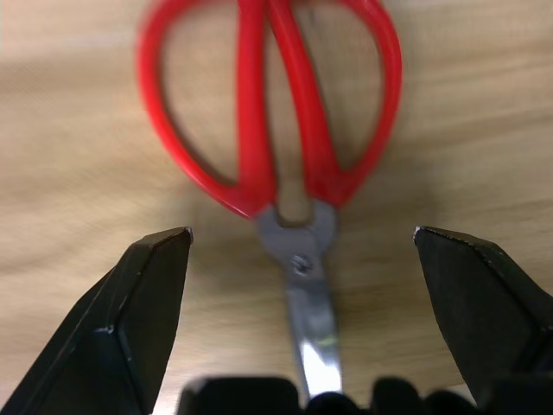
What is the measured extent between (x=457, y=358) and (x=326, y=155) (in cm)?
6.8

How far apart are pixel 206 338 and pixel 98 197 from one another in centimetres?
5.9

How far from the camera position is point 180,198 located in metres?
0.11

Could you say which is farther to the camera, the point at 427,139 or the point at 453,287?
the point at 427,139

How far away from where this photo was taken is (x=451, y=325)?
0.08 metres

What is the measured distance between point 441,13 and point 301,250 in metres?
0.10

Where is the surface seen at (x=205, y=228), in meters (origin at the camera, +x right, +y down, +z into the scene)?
(-0.023, 0.006, 0.113)

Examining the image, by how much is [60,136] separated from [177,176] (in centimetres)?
4.2

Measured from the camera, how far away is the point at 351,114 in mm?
119

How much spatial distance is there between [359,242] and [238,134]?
0.06m

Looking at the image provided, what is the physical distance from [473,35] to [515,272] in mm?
98

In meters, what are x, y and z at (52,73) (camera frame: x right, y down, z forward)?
(-0.076, -0.047, 0.114)

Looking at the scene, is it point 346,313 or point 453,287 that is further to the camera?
point 346,313

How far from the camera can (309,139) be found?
11.2cm

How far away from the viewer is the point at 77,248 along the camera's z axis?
11.1 cm

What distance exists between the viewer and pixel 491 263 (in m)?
0.07

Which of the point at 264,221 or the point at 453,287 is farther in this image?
the point at 264,221

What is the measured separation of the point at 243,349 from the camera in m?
0.11

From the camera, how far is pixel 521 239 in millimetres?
119

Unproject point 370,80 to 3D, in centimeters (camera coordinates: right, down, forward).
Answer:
(3.4, -4.6, 12.0)

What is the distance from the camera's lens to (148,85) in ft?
0.36
